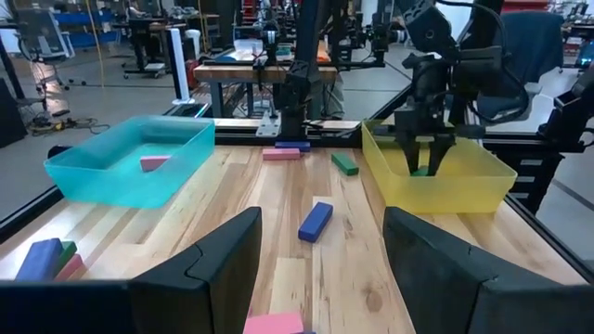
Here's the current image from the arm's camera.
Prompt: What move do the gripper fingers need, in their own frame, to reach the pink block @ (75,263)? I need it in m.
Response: Left 0.273 meters, down 0.167 meters and forward 0.193 meters.

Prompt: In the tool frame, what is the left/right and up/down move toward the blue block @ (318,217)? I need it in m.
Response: Right 0.017 meters and down 0.153 meters.

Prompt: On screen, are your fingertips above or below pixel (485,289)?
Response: Above.

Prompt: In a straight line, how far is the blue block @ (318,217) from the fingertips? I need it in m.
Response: Roughly 0.319 meters.

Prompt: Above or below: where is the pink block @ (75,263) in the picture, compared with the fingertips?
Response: Below.

